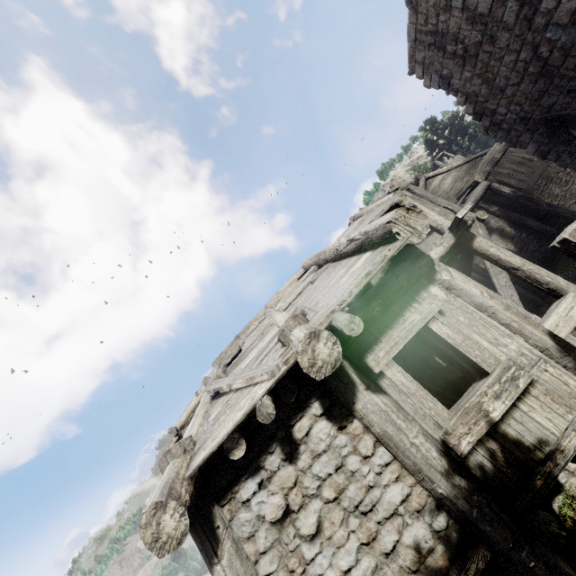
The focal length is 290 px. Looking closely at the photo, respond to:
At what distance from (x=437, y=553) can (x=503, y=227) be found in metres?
18.7

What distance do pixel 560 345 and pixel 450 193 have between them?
17.7m

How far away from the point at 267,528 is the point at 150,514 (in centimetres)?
142

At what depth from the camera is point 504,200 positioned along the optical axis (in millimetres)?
17328

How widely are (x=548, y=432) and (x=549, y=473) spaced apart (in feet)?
1.50

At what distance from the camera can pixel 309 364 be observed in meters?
3.45

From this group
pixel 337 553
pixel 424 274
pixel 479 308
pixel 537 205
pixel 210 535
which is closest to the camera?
pixel 337 553

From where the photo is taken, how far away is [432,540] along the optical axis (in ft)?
10.4

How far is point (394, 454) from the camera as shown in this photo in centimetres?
350

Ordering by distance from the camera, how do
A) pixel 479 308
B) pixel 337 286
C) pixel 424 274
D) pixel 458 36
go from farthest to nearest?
1. pixel 458 36
2. pixel 337 286
3. pixel 424 274
4. pixel 479 308

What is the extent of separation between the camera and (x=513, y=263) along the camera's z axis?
654cm

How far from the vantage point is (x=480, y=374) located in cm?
398

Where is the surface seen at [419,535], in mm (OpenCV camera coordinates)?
(1466, 2758, 3203)

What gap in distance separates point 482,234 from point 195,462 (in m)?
10.1

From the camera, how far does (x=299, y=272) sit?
9953 mm

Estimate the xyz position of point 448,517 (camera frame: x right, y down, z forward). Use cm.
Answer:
(178, 255, 320)

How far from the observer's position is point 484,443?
3488 millimetres

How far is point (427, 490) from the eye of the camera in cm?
330

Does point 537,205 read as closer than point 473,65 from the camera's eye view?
No

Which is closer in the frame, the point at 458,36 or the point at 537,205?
the point at 458,36

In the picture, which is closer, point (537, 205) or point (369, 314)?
point (369, 314)

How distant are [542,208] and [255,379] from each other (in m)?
17.8

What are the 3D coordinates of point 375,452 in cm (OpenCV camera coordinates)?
(110, 206, 361)
